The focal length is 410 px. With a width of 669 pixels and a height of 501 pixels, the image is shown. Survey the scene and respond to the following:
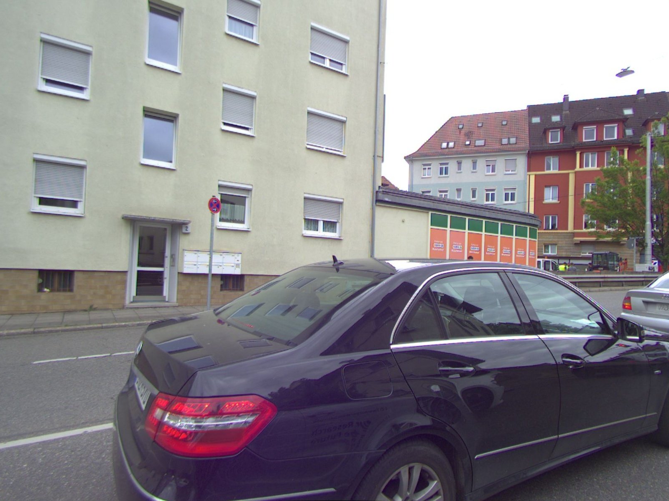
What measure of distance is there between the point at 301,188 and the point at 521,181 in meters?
41.8

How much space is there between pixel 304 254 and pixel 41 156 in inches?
304

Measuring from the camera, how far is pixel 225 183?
1277 centimetres

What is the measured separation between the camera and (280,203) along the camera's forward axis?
13.7 m

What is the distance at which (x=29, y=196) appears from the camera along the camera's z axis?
10.1 metres

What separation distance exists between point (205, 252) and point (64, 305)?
372 centimetres

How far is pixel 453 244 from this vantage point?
18.2 metres

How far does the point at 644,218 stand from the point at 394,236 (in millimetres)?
19103

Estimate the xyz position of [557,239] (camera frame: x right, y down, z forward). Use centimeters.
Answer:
(2542, -127, 4686)

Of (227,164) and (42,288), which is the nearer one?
(42,288)

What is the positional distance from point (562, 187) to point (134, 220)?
47.8m

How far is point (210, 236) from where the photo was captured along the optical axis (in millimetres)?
12453

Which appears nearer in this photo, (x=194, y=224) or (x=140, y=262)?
(x=194, y=224)

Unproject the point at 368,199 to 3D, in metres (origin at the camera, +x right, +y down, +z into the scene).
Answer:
(1.30, -1.84, 15.59)

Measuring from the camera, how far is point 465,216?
18.6m

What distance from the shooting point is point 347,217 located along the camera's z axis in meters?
15.2

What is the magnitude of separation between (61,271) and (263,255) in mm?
5470

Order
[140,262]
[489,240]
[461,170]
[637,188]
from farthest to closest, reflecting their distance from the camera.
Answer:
[461,170], [637,188], [489,240], [140,262]

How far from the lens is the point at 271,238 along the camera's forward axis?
532 inches

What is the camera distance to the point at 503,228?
20.1 m

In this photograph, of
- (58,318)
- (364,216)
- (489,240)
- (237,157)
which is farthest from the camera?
(489,240)

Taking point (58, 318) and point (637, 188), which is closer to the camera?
point (58, 318)

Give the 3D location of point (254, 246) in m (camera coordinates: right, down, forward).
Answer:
(-2.57, -0.11, 13.16)
